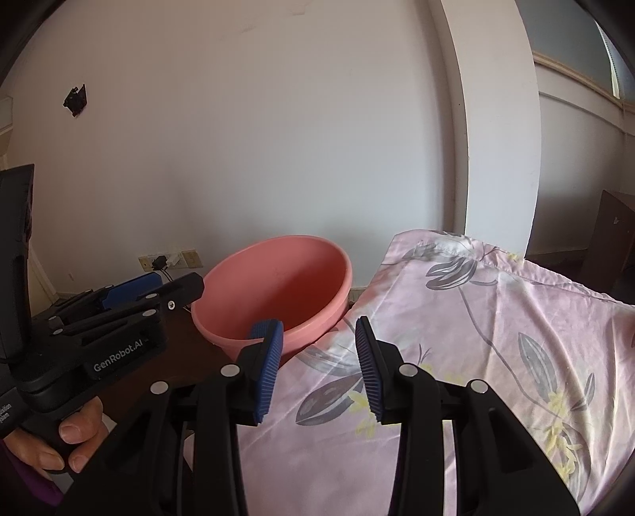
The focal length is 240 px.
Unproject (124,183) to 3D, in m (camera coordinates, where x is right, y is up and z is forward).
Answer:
(-0.863, 0.348, 0.791)

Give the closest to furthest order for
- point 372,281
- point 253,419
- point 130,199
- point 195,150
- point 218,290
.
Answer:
point 253,419
point 372,281
point 218,290
point 195,150
point 130,199

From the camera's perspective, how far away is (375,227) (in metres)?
0.79

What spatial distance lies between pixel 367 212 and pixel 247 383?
739mm

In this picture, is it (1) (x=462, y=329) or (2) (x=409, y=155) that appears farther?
(2) (x=409, y=155)

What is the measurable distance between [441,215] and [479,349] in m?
0.62

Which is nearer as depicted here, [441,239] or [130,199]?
[441,239]

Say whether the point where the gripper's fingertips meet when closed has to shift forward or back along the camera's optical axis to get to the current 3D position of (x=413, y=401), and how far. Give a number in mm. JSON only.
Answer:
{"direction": "back", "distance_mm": 67}

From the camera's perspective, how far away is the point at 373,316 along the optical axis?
0.27 metres

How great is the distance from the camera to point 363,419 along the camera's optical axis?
17.7cm

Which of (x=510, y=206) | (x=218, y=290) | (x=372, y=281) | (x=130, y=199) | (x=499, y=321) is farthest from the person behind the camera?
(x=130, y=199)

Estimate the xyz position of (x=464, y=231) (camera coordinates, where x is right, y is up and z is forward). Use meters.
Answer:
(0.428, 0.090, 0.627)

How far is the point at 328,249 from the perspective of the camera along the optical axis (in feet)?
1.18

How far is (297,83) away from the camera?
1.823ft

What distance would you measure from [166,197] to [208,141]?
310 mm

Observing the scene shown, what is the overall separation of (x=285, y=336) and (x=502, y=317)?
0.25 m

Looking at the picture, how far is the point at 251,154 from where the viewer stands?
0.70 metres

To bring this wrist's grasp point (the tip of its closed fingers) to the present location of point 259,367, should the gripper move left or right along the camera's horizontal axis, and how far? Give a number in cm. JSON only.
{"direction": "left", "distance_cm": 2.3}

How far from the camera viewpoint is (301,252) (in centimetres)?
40.4

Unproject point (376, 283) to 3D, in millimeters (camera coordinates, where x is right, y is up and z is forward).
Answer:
(75, -28, 312)

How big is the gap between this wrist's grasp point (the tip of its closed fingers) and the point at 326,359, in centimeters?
11.9

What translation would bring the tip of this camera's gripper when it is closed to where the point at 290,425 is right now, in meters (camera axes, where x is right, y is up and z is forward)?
(-0.026, -0.107, 0.050)

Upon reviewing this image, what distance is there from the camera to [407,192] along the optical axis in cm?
70.3

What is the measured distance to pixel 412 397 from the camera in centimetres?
6.3

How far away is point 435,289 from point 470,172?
17.35 inches

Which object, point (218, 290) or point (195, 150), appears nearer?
point (218, 290)

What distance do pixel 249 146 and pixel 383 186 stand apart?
43.3 cm
